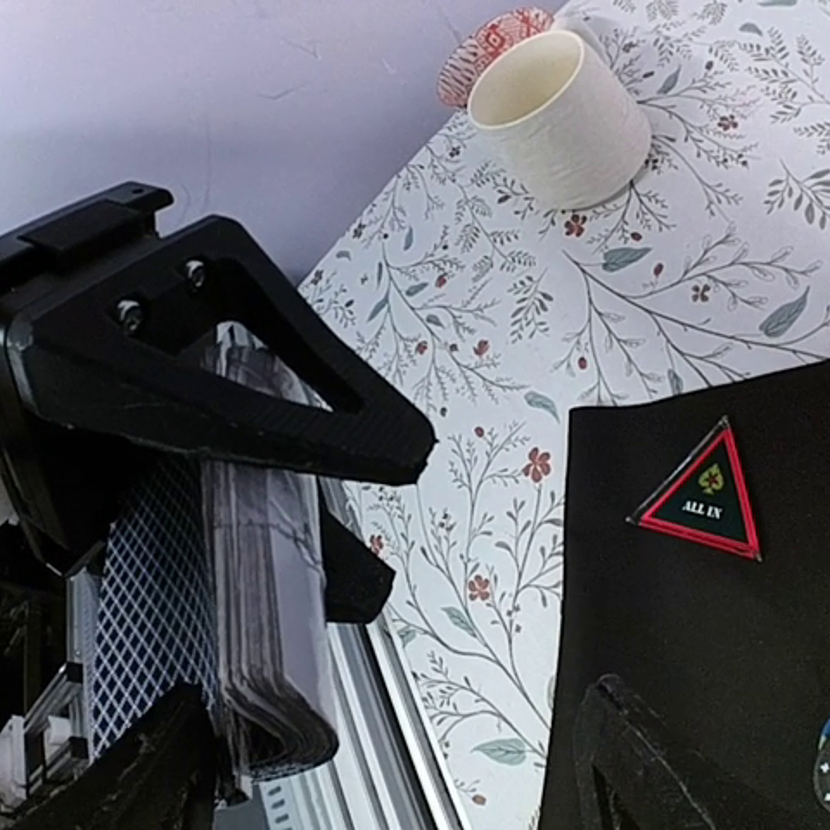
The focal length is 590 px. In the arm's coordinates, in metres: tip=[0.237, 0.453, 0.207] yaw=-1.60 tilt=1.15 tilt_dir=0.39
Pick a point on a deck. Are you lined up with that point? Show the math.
Deck: pixel (265, 590)
Spot straight below the gripper: (396, 713)
Gap right in the picture ≈ 0.000 m
Gap up in the picture ≈ 0.018 m
Picture right, in the arm's axes = (cos(yaw), sin(yaw)) = (cos(-1.60), sin(-1.60)) = (-0.029, -1.000)
Picture up, in the arm's axes = (-sin(yaw), cos(yaw)) = (1.000, -0.029)
Move = gap right * picture right + gap up * picture up = 0.000 * (-0.029, -1.000) + 0.018 * (1.000, -0.029) = (0.018, -0.001) m
Target = tip + move = (0.237, 0.453) + (0.018, -0.001) = (0.255, 0.452) m
Length of the move = sqrt(0.018^2 + (-0.001)^2) = 0.018 m
Lined up (within 0.02 m)? 0.018 < 0.02, so yes
